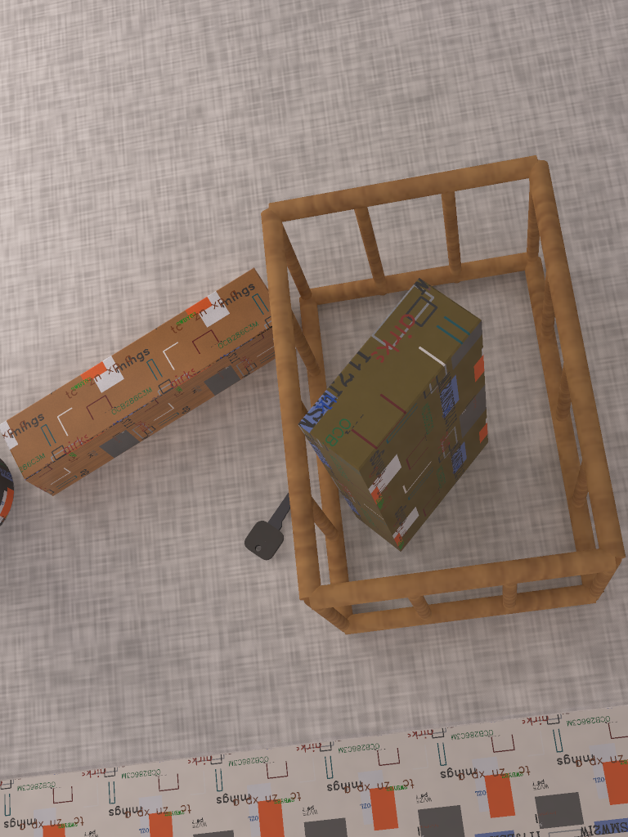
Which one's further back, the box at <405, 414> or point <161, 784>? point <161, 784>
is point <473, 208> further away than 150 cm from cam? no
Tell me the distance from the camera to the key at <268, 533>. Somewhere near 67.7 cm.
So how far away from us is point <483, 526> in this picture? Somewhere near 65.9 cm.
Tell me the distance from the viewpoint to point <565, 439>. Estimated at 65.3 cm.
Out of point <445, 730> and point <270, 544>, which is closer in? Going with point <270, 544>.
